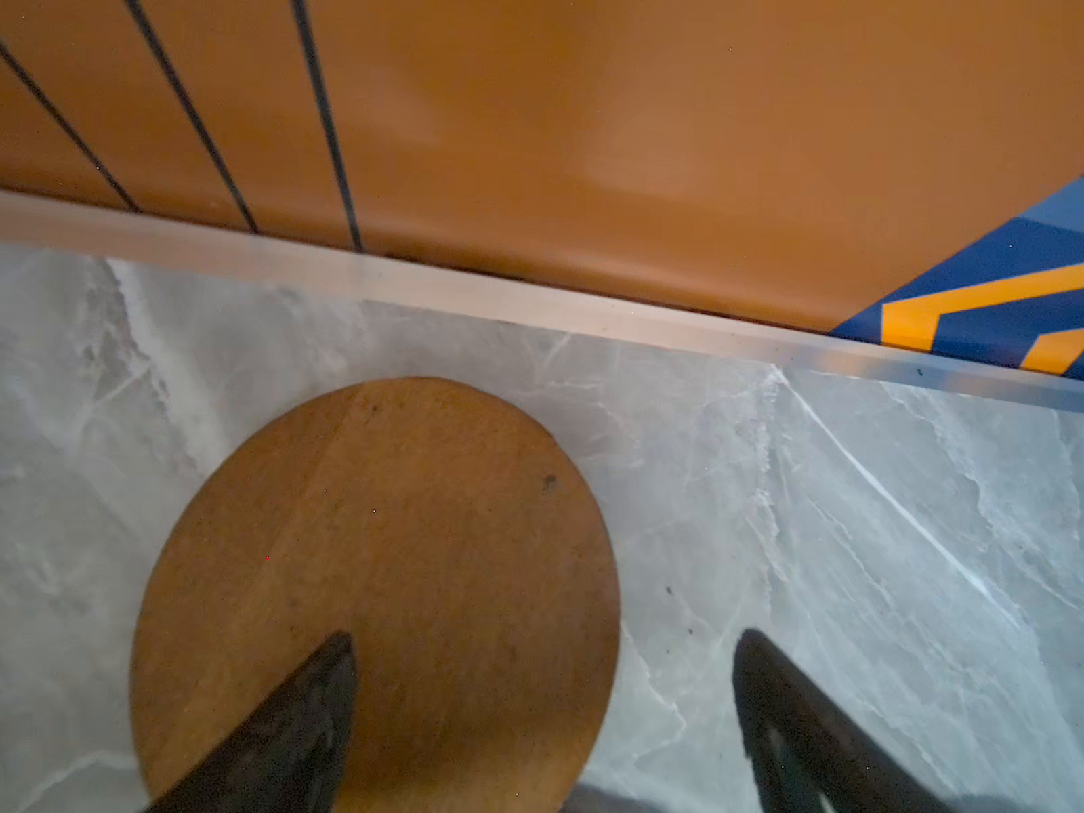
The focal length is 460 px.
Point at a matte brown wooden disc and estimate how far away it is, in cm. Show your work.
Position in the image: (377, 549)
Edges: (145, 595), (618, 595)
Size in pixels = 618 - 145 = 473 px
Physical size ≈ 10.8 cm
Distance from the camera = focal length · physical size / size in pixels = 460 · 10.8 / 473 = 10.5 cm
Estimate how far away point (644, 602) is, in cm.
13.2
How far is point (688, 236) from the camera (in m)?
0.154
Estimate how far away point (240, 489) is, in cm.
10.8
